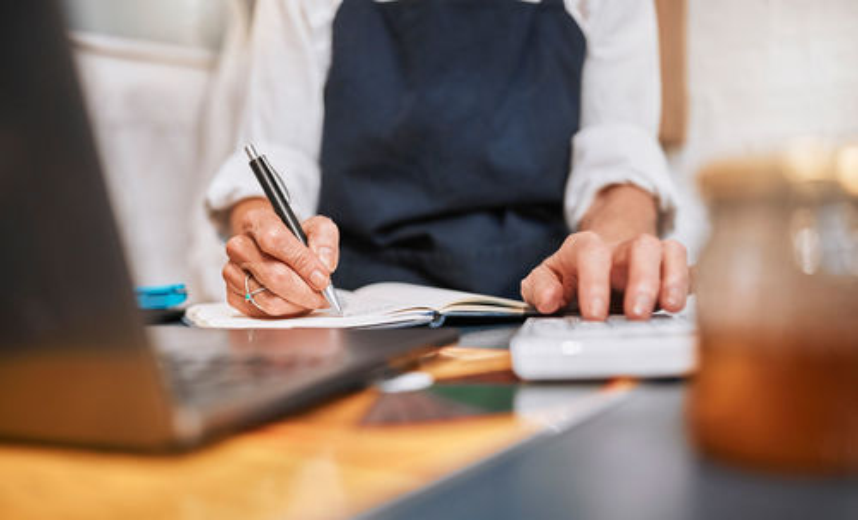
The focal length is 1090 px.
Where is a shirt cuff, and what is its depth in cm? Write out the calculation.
Location: (249, 187)
Edges: (206, 198), (318, 170)
Span in the image = sqrt((318 - 206)**2 + (198 - 170)**2) = 115 px
Real span ~ 11.0 cm
Distance from the camera = focal length * real span / span in the image = 1090 * 11.0 / 115 = 104.3 cm
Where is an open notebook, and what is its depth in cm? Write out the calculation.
Location: (374, 308)
Edges: (186, 318), (525, 304)
Span in the image = sqrt((525 - 186)**2 + (318 - 304)**2) = 339 px
Real span ~ 23.3 cm
Distance from the camera = focal length * real span / span in the image = 1090 * 23.3 / 339 = 74.9 cm
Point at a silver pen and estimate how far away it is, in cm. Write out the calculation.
Location: (283, 208)
Edges: (249, 145), (342, 313)
Span in the image = sqrt((342 - 249)**2 + (313 - 145)**2) = 192 px
Real span ~ 14.3 cm
Distance from the camera = focal length * real span / span in the image = 1090 * 14.3 / 192 = 81.2 cm
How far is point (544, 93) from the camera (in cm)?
105.6
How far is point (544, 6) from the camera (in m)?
1.069
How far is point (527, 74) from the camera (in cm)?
106.2
